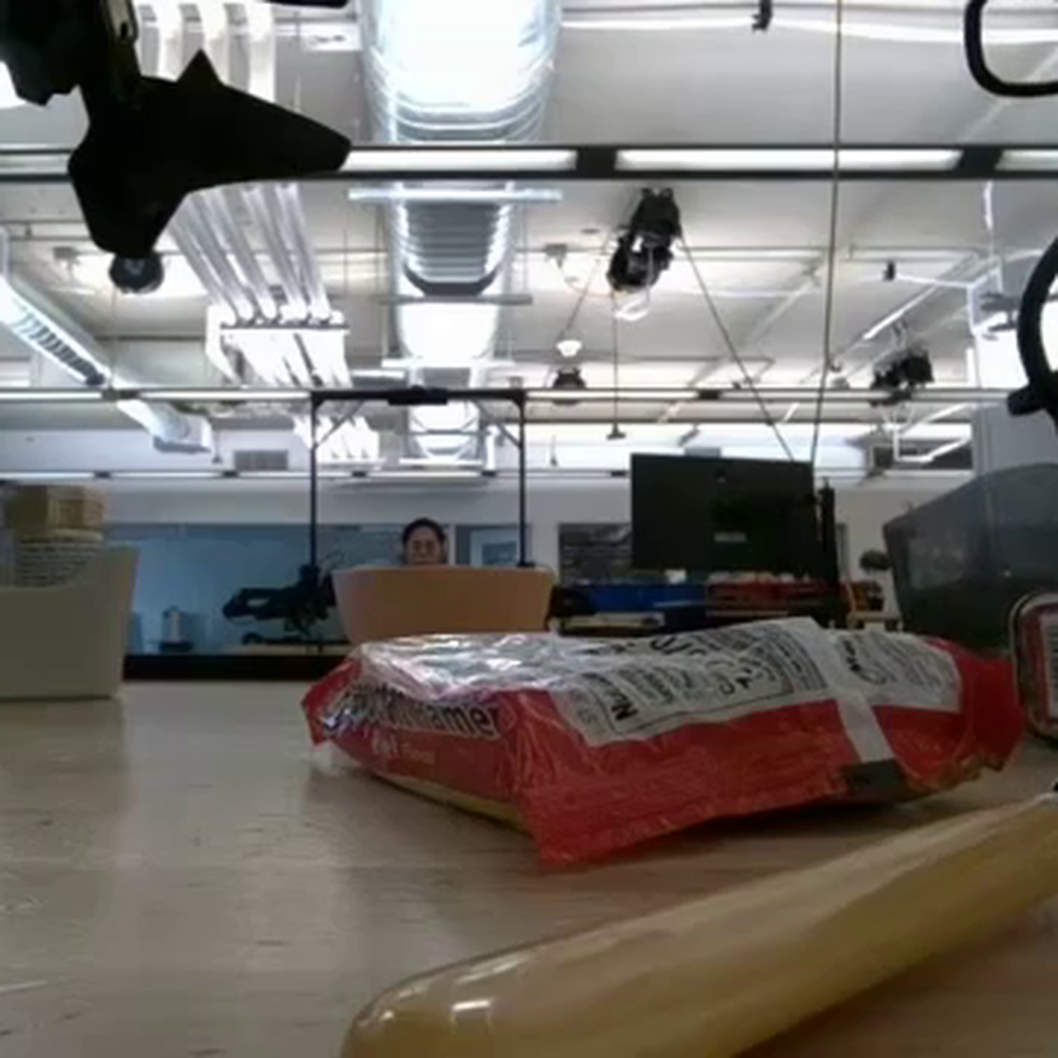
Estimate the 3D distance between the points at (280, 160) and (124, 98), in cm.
6.4
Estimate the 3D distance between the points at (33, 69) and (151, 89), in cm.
4.6
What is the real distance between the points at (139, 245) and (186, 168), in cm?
5.1
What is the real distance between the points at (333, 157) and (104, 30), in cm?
8.2
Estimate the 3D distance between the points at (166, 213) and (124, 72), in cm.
6.1
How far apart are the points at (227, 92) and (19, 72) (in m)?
0.07
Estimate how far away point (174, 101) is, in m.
0.33
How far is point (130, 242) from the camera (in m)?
0.36
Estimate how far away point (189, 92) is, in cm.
33.5
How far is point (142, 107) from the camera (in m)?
0.33
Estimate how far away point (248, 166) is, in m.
0.32
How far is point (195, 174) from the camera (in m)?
0.33
